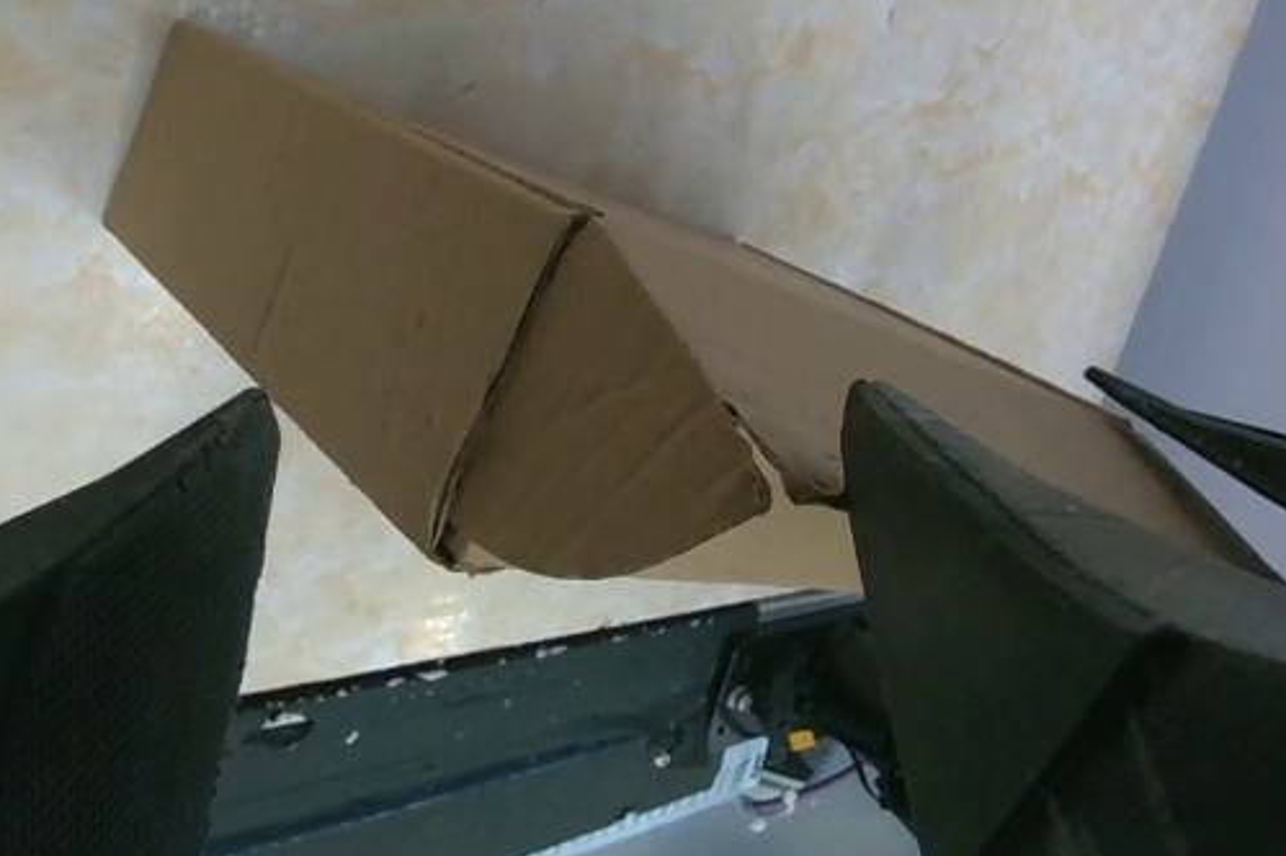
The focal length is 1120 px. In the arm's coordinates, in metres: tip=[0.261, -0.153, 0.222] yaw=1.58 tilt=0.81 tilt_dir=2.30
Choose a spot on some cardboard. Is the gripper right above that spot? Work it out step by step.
Cardboard: at (565, 369)
Going straight down, the gripper lands at: (92, 116)
Gap right in the image ≈ 0.016 m
Gap up in the image ≈ -0.006 m
Image right, in the arm's axes = (cos(yaw), sin(yaw)) = (cos(1.58), sin(1.58)) = (-0.009, 1.000)
Image up, in the arm's axes = (-sin(yaw), cos(yaw)) = (-1.000, -0.009)
Move = gap right × image right + gap up × image up = 0.016 × (-0.009, 1.000) + (-0.006) × (-1.000, -0.009) = (0.006, 0.016) m
Target = tip + move = (0.261, -0.153) + (0.006, 0.016) = (0.267, -0.137) m
Length of the move = √(0.006² + 0.016²) = 0.017 m
Lined up (within 0.02 m)? 0.017 < 0.02, so yes
